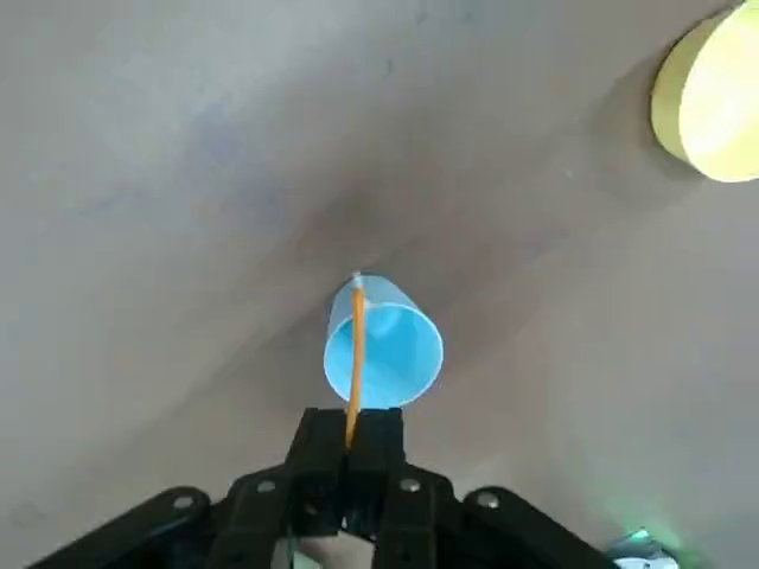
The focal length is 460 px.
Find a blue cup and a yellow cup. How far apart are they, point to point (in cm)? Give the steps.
Blue cup: pixel (382, 344), depth ~ 36.3 cm
Yellow cup: pixel (712, 100), depth ~ 34.1 cm
Offset in the image plane ~ 30.9 cm
Depth offset = 36.3 - 34.1 = 2.2 cm
Distance = sqrt(offset in the image plane**2 + depth offset**2) = sqrt(30.9**2 + 2.2**2) = 31.0 cm
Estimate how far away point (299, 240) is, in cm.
33.4
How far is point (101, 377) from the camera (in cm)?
35.0
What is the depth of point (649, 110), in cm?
34.0
